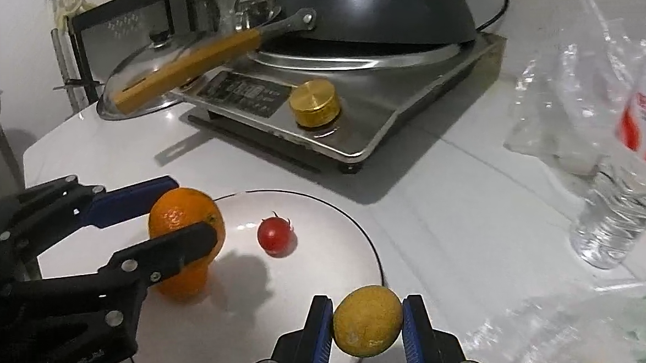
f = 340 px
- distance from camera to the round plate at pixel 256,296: 21.9 cm
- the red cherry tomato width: 2.6 cm
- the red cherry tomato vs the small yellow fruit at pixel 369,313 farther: The red cherry tomato
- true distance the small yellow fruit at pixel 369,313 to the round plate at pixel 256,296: 13.6 cm
